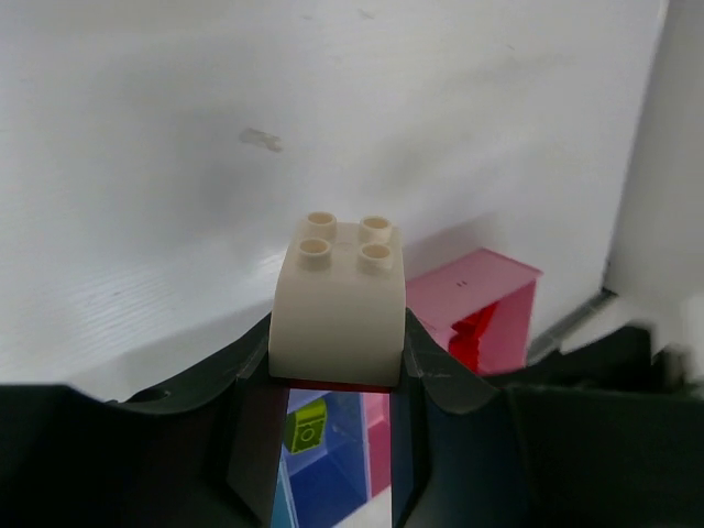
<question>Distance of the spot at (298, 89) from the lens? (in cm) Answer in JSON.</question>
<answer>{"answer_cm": 29.1}</answer>
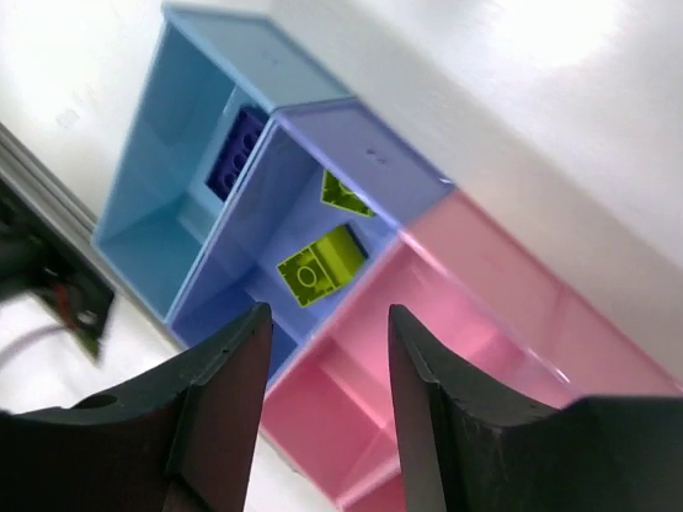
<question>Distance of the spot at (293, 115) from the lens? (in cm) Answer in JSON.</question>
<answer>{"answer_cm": 21.2}</answer>
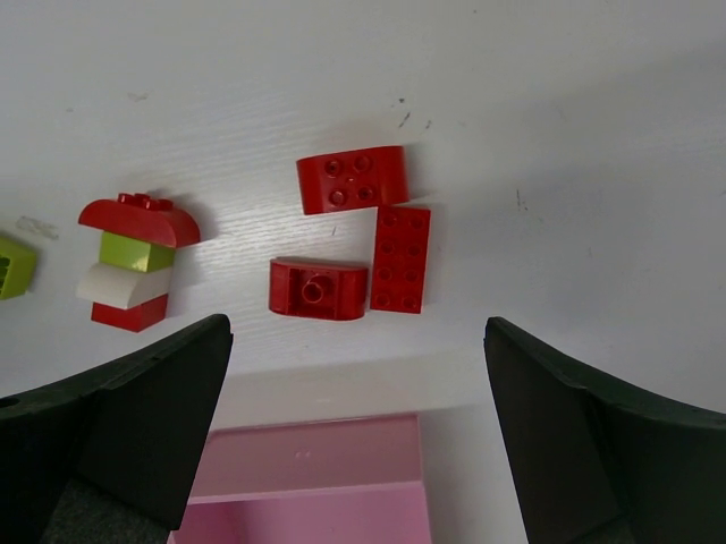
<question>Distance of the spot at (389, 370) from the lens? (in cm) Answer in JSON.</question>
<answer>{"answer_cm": 29.9}</answer>
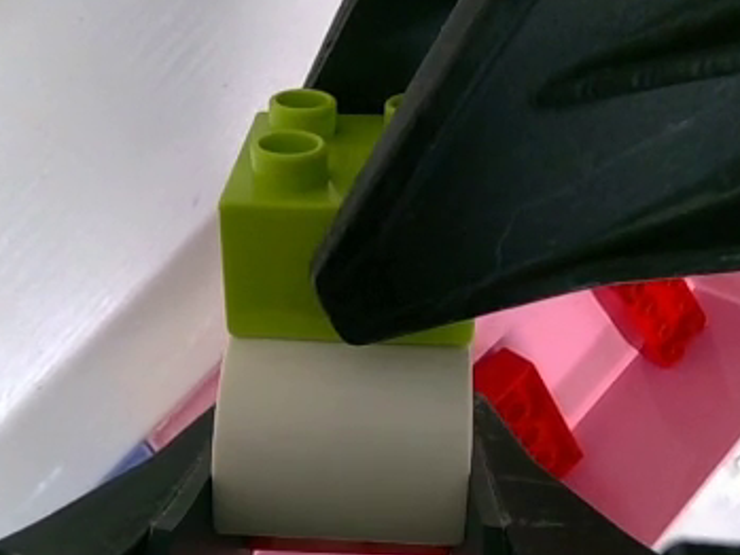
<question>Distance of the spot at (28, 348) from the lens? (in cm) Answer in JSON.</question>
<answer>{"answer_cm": 24.6}</answer>
